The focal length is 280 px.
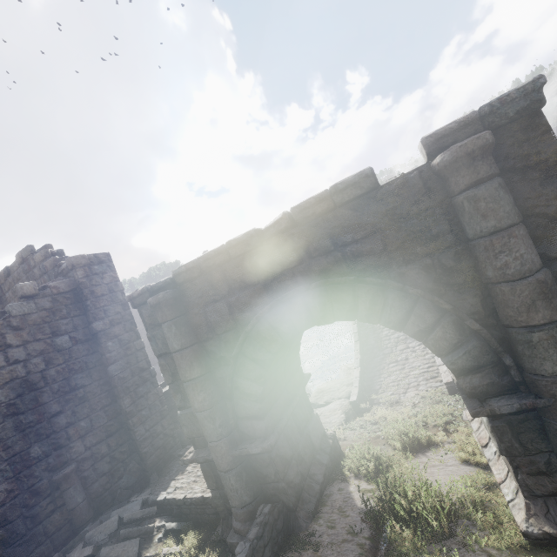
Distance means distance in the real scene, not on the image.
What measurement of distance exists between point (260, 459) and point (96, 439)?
5532 mm

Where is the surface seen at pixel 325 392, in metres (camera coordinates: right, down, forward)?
(2.45, 5.92, 14.40)

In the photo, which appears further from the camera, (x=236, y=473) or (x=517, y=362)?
(x=236, y=473)

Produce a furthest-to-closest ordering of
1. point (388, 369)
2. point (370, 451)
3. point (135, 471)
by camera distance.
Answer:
point (388, 369) → point (135, 471) → point (370, 451)

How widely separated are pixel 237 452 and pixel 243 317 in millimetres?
2612

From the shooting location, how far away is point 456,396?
9.52 meters

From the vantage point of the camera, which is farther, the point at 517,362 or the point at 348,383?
the point at 348,383

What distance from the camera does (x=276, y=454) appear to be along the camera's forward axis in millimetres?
5551

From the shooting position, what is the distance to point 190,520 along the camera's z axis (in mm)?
6742

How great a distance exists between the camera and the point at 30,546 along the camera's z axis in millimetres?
6281

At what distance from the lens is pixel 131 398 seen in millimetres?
8875

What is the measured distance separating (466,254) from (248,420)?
478cm

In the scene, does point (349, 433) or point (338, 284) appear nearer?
point (338, 284)

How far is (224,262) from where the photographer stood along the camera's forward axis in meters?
5.23

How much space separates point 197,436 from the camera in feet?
19.7

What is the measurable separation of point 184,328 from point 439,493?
212 inches

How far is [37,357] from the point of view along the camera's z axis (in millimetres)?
7539

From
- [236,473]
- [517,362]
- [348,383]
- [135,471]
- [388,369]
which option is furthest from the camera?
[348,383]

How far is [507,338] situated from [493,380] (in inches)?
24.9

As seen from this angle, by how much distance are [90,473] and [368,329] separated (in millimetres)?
14519

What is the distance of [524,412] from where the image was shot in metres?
3.88

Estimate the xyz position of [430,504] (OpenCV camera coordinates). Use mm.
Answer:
(2516, 3741, 4613)

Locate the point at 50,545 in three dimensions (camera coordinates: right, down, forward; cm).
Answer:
(-535, 625, 652)
